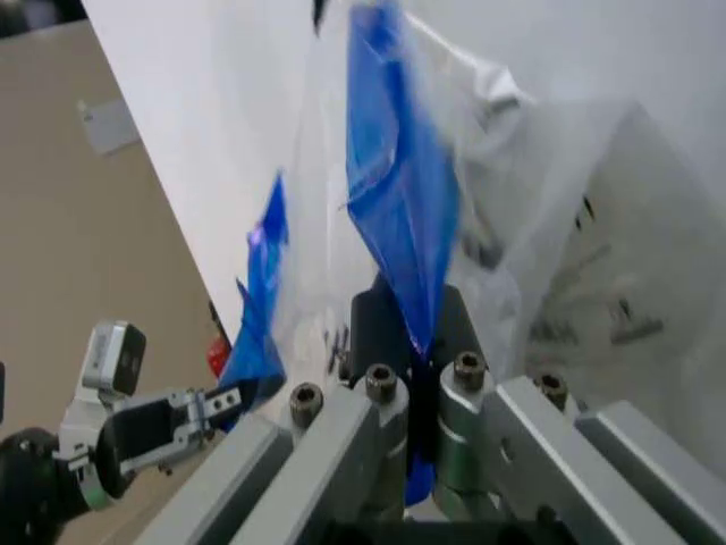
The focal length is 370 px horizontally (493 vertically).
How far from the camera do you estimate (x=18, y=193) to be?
1.613 metres

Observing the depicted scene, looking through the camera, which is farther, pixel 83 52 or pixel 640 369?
pixel 83 52

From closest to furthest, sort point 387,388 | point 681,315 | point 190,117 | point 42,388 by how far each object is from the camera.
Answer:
point 387,388, point 681,315, point 190,117, point 42,388

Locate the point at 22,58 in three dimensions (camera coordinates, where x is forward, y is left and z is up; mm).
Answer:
(1692, 1597, 767)

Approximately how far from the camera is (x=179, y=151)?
2.602ft

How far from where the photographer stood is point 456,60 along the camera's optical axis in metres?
0.306

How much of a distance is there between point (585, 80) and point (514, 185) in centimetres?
7.2

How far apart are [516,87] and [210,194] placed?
2.141 ft

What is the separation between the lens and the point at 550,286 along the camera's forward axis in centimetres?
29.6

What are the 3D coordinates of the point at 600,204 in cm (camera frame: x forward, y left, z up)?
(26.2, -17.5, 3.8)

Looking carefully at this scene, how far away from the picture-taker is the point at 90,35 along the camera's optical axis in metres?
1.859

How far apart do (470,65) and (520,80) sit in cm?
4.2

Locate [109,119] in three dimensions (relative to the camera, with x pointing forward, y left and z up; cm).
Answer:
(186.0, 129.9, 60.3)

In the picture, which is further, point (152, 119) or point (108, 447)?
point (152, 119)

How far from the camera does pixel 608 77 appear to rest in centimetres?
24.4

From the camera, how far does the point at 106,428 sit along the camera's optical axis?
11.04 inches

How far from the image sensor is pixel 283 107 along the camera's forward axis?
1.674 feet

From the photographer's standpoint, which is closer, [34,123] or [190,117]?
[190,117]

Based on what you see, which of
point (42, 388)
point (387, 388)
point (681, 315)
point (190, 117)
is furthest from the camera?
point (42, 388)

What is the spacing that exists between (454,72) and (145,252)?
6.409 feet

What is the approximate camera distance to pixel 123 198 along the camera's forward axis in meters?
1.840

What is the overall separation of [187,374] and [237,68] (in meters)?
1.651

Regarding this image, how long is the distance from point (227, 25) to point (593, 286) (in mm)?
534
